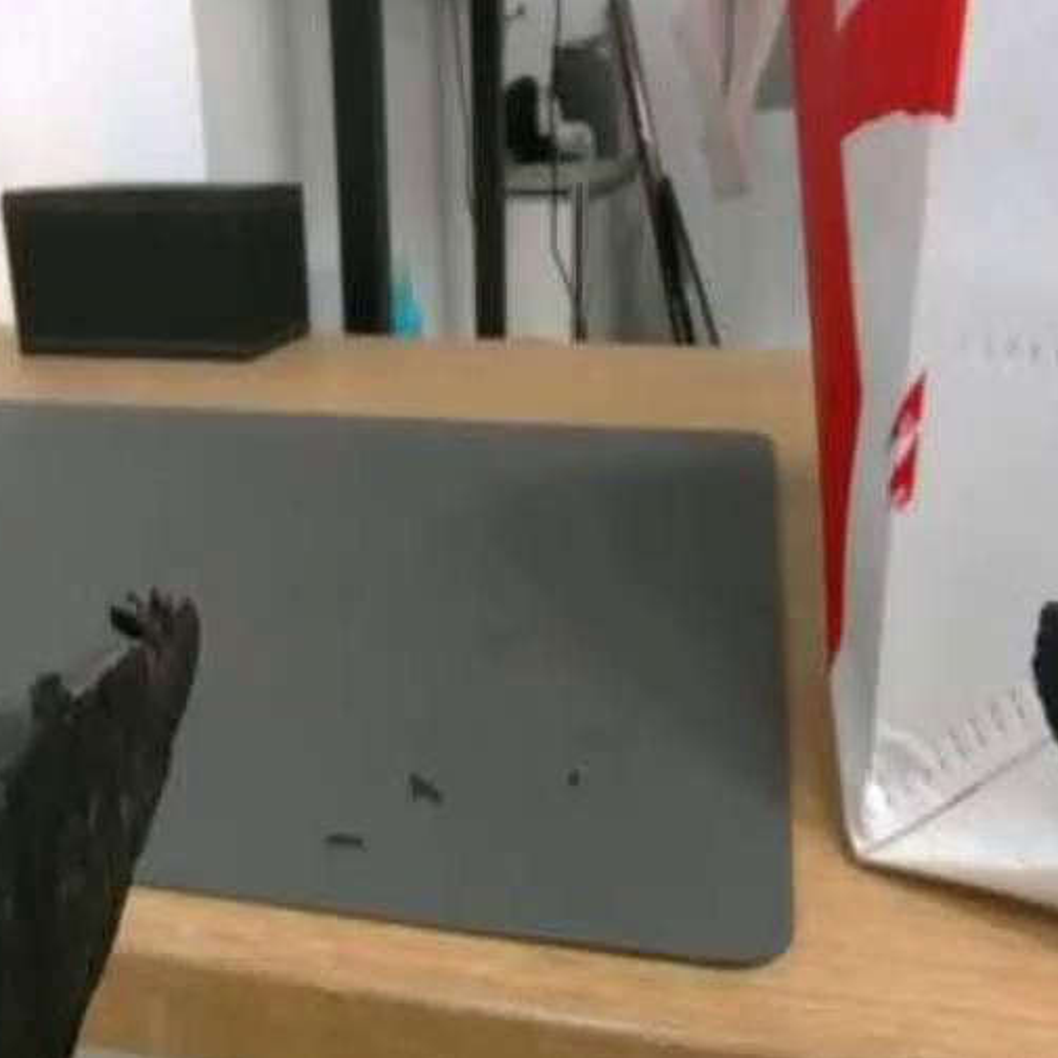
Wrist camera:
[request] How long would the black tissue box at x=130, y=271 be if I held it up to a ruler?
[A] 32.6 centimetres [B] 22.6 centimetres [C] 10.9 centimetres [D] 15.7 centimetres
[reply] [B]
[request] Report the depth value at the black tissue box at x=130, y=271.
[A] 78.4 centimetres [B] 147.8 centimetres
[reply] [A]
